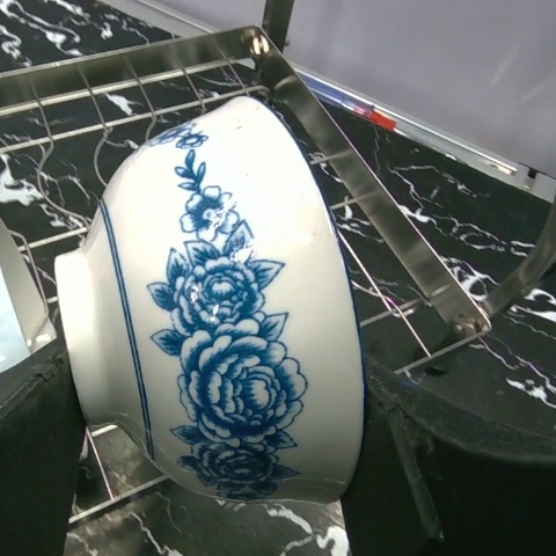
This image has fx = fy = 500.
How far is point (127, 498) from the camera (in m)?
0.103
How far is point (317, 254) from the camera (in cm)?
9.6
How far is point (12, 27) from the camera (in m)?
0.476
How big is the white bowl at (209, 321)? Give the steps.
Real size: about 8.7 cm
Opposite edges: (162, 134), (253, 498)
Size in the image = sqrt((253 - 162)^2 + (498 - 134)^2) = 375 px
